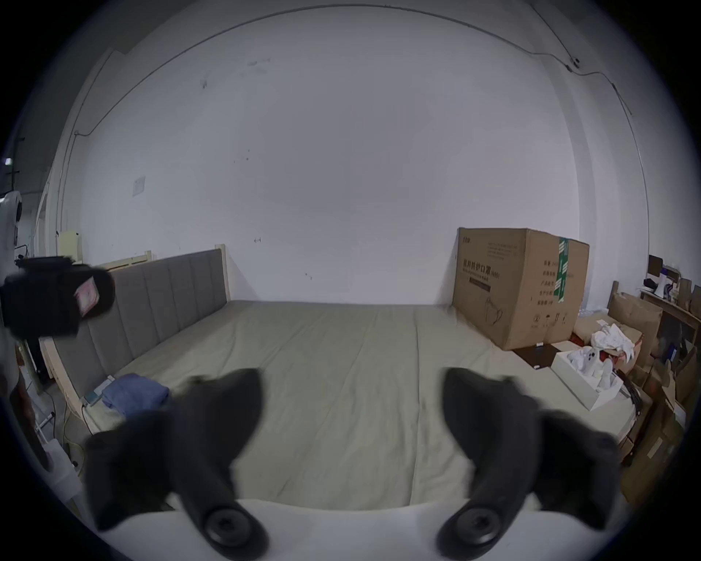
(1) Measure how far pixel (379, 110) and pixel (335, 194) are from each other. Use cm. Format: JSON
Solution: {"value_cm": 62.6}
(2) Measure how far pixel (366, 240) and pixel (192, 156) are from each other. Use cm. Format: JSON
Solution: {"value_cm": 147.4}
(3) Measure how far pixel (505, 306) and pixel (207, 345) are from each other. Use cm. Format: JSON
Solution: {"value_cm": 123.2}
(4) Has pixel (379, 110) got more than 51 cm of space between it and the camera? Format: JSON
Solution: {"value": true}
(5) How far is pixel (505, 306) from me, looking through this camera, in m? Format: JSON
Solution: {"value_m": 0.703}
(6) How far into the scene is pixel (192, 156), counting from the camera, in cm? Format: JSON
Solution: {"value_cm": 107.4}
